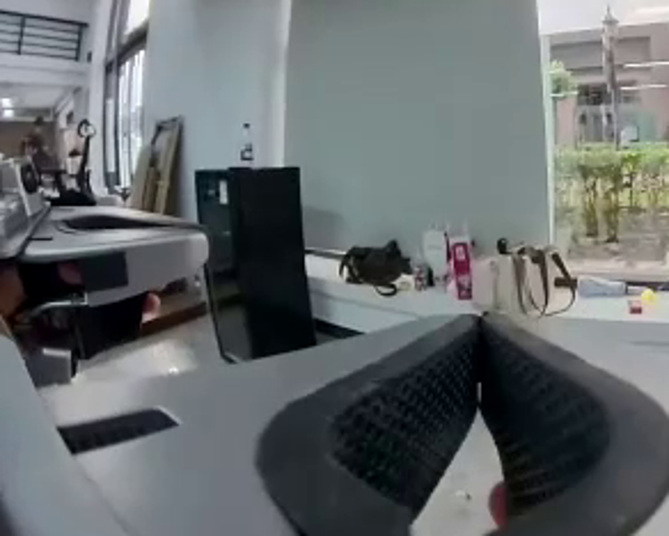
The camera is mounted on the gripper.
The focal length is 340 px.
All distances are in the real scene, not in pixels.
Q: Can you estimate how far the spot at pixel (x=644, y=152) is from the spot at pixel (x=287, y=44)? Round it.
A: about 244 centimetres
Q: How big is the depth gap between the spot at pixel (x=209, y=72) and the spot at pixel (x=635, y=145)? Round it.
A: about 173 centimetres
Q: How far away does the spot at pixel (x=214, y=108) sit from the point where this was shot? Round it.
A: about 283 centimetres
